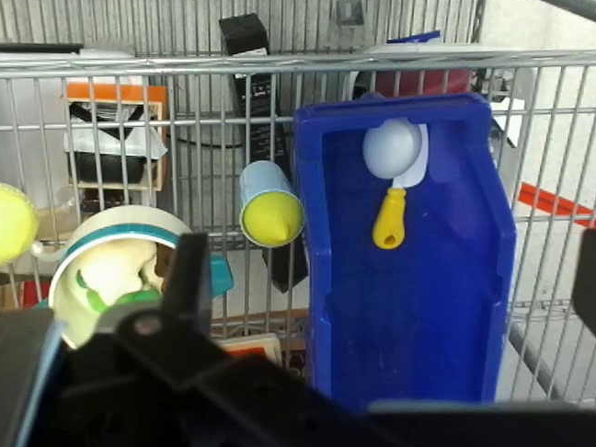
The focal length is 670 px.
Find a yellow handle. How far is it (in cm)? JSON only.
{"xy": [389, 223], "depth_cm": 56.2}
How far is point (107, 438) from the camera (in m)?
0.114
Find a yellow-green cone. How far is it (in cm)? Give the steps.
Location: (273, 212)
Edge pixels: (272, 191), (272, 246)
Apparent span = 246 − 191 = 55 px
Real span ≈ 4.0 cm
Depth = focal length × real span / apparent span = 670 × 4.0 / 55 = 48.7 cm
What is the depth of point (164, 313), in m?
0.119
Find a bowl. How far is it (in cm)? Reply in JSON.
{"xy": [120, 223], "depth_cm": 52.1}
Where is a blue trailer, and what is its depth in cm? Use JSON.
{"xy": [403, 322], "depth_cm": 61.8}
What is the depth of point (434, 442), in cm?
8.8
